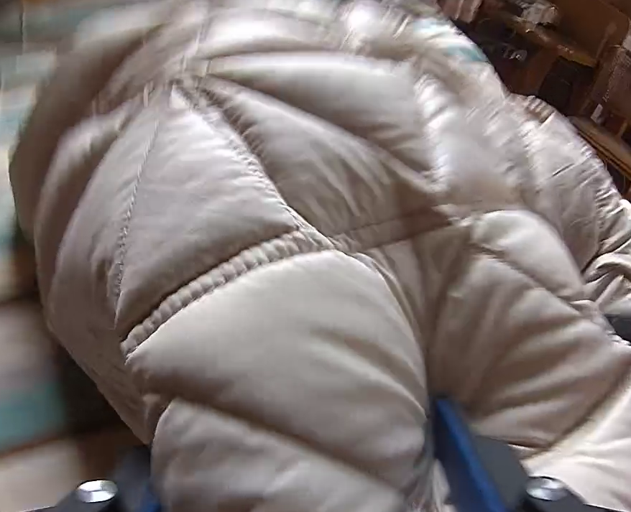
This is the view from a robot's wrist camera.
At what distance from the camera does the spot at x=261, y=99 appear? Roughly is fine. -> 0.11 m.
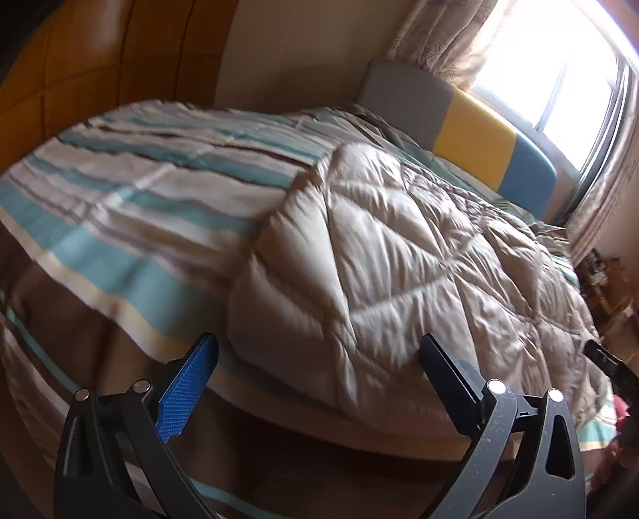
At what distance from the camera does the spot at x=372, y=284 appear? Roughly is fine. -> 0.12 m.
